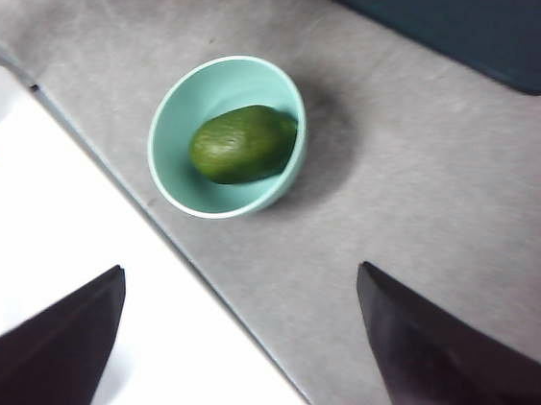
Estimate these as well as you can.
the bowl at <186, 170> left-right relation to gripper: left
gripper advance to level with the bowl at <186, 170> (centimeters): 21.7
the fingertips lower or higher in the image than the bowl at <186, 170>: lower
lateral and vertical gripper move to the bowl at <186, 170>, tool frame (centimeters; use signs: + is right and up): (-4.4, -5.0)
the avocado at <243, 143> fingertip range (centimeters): 18.5
